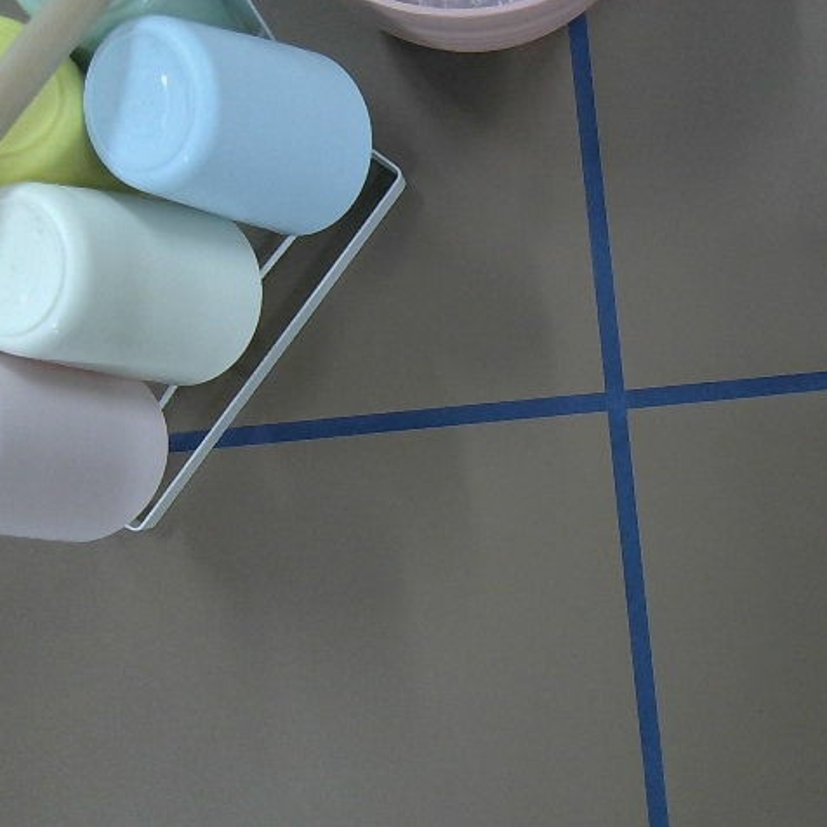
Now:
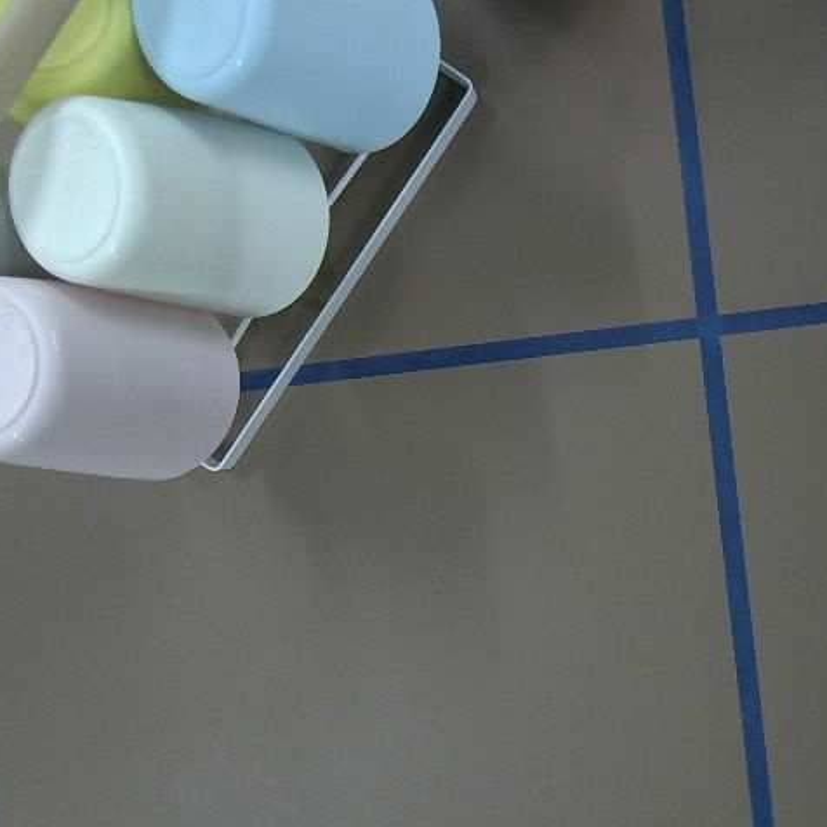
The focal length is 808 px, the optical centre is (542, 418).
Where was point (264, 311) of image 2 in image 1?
[196, 379]
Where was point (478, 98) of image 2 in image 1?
[407, 184]
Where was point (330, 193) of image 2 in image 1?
[261, 269]
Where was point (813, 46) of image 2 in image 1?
[710, 153]
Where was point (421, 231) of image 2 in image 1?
[349, 305]
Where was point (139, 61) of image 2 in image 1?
[88, 152]
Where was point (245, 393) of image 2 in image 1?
[174, 454]
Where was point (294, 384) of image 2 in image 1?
[219, 447]
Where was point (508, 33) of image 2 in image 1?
[435, 128]
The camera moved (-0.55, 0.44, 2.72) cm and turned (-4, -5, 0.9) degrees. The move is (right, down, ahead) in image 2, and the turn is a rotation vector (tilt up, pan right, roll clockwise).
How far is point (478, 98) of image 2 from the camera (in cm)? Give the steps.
Match in image 1: (407, 184)
Lens distortion: small
Corrected for the turn = (407, 184) rotated by (4, 5, -0.9) degrees = (472, 126)
Parallax in y = 126 - 98 = 28 px
Pixels from centre = 126 - 418 = -292 px
Depth = (focal length * move down - pixels from centre * move ahead) / parallax = (808 * 0.44 - (-292) * 2.72) / 28 = (355.52 - (-794.24)) / 28 = 1149.76 / 28 = 41.1 cm
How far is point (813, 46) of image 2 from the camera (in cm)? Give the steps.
Match in image 1: (710, 153)
Lens distortion: small
Corrected for the turn = (710, 153) rotated by (4, 5, -0.9) degrees = (786, 79)
Parallax in y = 79 - 46 = 33 px
Pixels from centre = 79 - 418 = -339 px
Depth = (focal length * move down - pixels from centre * move ahead) / parallax = (808 * 0.44 - (-339) * 2.72) / 33 = (355.52 - (-922.08)) / 33 = 1277.6 / 33 = 38.7 cm
